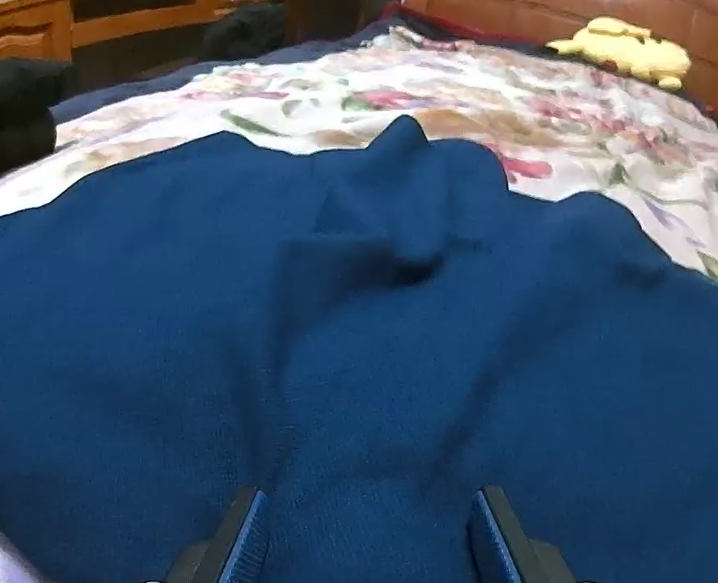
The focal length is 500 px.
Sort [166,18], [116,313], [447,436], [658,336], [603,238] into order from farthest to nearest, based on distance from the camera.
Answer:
1. [166,18]
2. [603,238]
3. [658,336]
4. [116,313]
5. [447,436]

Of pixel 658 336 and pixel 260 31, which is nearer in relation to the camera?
pixel 658 336

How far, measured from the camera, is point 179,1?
4.462ft

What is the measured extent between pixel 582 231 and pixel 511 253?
0.052 m

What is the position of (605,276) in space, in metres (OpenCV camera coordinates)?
(0.120, -0.011, 0.223)

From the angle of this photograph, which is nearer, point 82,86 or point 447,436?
point 447,436

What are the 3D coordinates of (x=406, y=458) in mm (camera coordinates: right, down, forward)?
(13, 45, 130)

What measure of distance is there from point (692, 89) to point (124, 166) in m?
1.823

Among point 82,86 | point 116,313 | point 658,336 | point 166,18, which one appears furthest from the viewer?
point 166,18

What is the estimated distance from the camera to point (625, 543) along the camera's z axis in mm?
107

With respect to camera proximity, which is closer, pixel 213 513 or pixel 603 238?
pixel 213 513

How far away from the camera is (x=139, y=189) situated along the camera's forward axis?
10.68 inches

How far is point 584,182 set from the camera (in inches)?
18.11

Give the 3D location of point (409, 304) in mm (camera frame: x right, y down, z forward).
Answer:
(19, 5, 191)

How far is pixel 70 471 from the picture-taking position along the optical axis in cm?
10.8

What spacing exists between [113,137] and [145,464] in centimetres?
48.6

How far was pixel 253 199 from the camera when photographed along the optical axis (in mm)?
274

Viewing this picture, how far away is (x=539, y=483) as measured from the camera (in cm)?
12.5

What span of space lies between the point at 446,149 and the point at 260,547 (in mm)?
301

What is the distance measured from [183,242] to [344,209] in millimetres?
79

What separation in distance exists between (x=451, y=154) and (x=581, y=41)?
56.69 inches

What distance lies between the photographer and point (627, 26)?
1.336 metres

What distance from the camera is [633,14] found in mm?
1388
